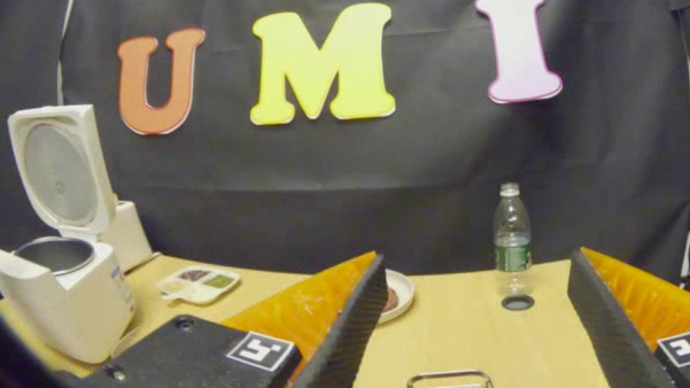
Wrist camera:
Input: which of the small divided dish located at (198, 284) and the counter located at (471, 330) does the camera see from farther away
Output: The small divided dish is more distant.
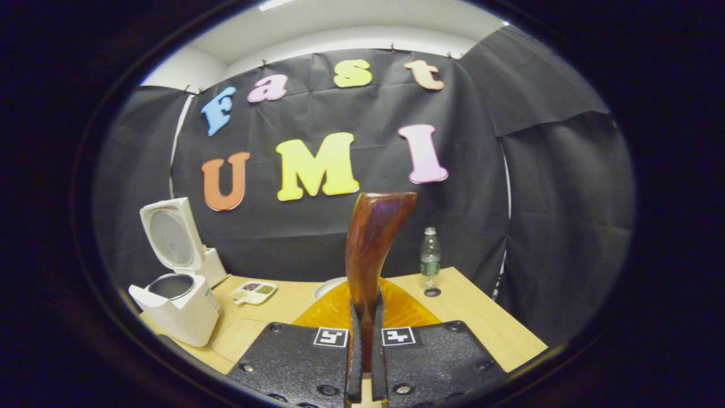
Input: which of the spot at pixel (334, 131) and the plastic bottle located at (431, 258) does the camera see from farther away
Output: The spot at pixel (334, 131) is more distant.
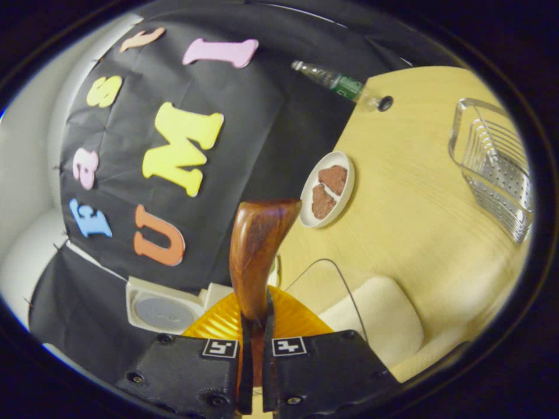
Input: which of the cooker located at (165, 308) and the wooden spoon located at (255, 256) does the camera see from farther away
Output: The cooker is more distant.
